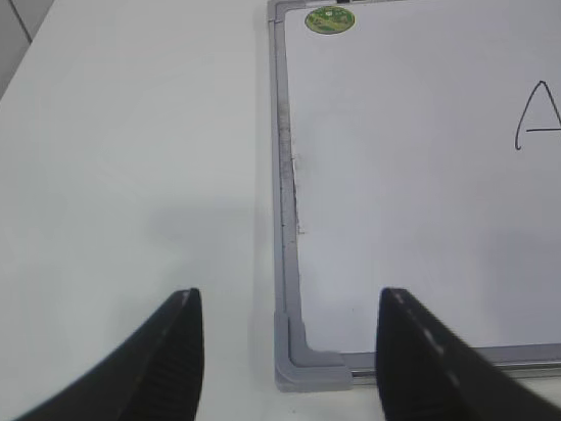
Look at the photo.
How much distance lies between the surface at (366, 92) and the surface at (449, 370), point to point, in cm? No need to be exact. About 43 cm
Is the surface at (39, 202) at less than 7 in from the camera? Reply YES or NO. NO
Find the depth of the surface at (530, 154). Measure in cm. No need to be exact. About 42 cm
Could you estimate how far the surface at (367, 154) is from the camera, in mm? About 431 mm
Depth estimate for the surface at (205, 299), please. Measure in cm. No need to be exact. About 36 cm
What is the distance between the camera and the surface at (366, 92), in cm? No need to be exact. About 48 cm
